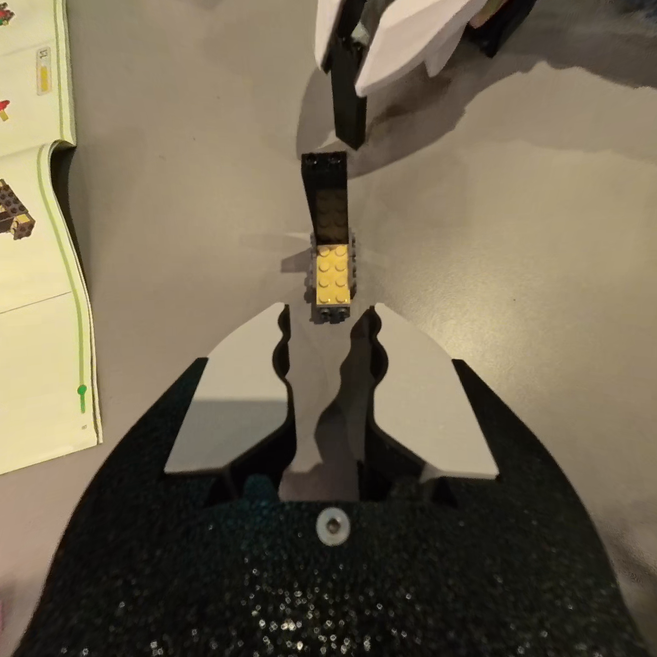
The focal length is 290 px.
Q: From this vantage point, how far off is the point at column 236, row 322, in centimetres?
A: 15.2
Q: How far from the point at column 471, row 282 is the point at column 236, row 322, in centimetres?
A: 12.4
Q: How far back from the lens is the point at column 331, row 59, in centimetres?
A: 12.6
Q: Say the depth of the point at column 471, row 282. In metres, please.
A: 0.147
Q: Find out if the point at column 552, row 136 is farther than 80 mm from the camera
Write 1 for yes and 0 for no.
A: 1
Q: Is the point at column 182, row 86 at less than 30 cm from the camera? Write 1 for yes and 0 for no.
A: 1
